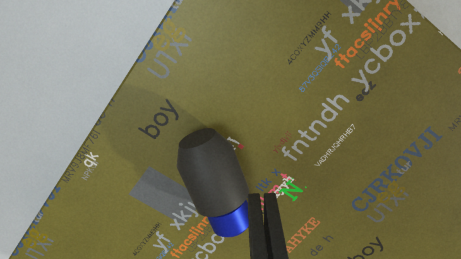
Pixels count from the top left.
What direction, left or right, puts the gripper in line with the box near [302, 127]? Right
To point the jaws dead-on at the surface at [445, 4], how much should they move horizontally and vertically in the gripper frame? Right: 9.7 centimetres / up: 4.5 centimetres
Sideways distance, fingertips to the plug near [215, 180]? Left: 1.4 centimetres
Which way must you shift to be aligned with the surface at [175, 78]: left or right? Left
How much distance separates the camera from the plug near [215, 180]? 12.7 centimetres
